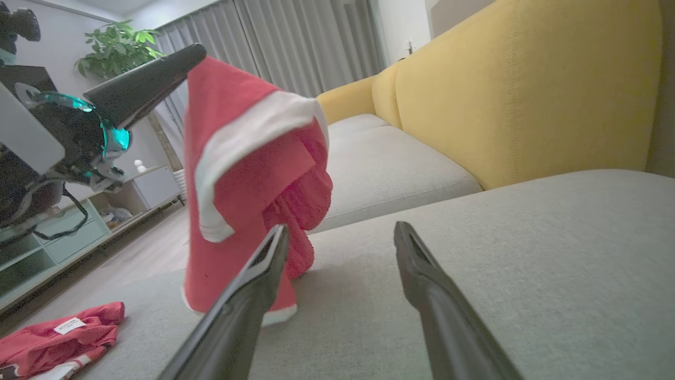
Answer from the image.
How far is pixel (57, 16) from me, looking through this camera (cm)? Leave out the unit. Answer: 226.2
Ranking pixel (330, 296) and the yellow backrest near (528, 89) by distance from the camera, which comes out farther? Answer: yellow backrest near (528, 89)
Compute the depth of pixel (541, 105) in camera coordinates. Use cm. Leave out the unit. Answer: 46.7
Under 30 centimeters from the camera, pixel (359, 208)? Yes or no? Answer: No.
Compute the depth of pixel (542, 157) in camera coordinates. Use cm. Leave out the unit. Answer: 50.2
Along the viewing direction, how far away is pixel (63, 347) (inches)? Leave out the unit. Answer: 12.1
